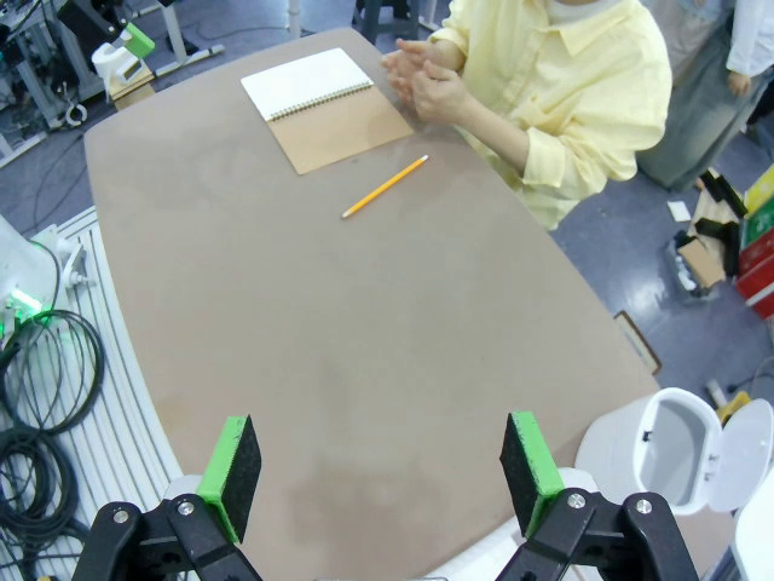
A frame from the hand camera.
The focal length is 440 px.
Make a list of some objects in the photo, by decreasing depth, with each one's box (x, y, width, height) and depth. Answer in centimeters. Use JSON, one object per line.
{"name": "red box", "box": [735, 253, 39, 65], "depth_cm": 163.4}
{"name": "red box", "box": [739, 229, 35, 47], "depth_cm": 159.3}
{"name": "cardboard box", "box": [677, 240, 49, 48], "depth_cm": 159.0}
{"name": "spiral notebook", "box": [241, 48, 171, 126], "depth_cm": 70.1}
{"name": "white trash bin", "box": [576, 387, 198, 129], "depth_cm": 45.7}

